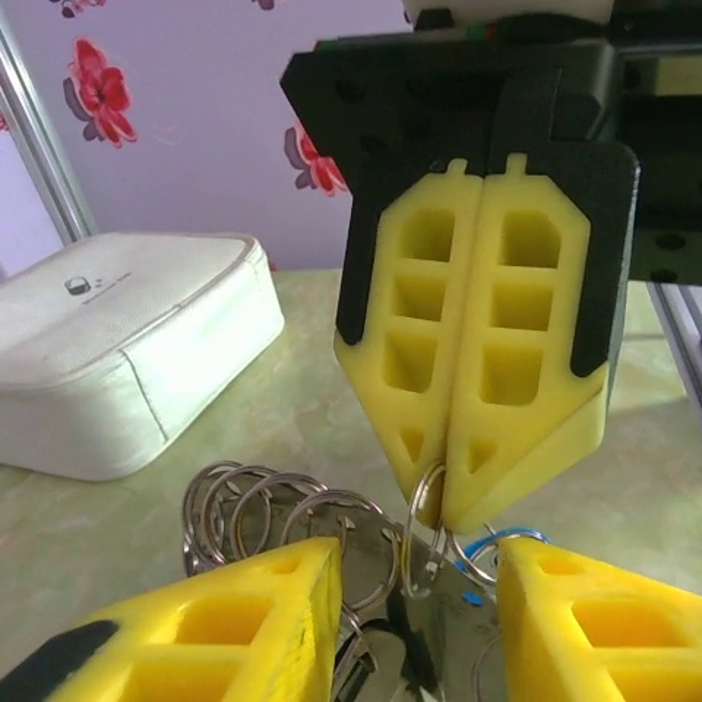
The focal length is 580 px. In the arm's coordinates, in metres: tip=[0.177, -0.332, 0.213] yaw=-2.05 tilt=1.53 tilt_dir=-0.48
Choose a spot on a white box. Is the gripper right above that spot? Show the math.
White box: at (84, 361)
Going straight down, the gripper lands: below the picture
Gap right in the picture: about -0.242 m
Gap up in the picture: about 0.256 m
Picture right, in the arm's axes = (cos(yaw), sin(yaw)) = (cos(-2.05), sin(-2.05)) = (-0.461, -0.887)
Picture up, in the arm's axes = (-sin(yaw), cos(yaw)) = (0.887, -0.461)
Move = gap right * picture right + gap up * picture up = -0.242 * (-0.461, -0.887) + 0.256 * (0.887, -0.461) = (0.339, 0.097) m
Target = tip + move = (0.177, -0.332) + (0.339, 0.097) = (0.516, -0.235) m
Distance to move = sqrt(0.339^2 + 0.097^2) = 0.353 m
Lined up (within 0.02 m)? 0.353 >= 0.02, so no
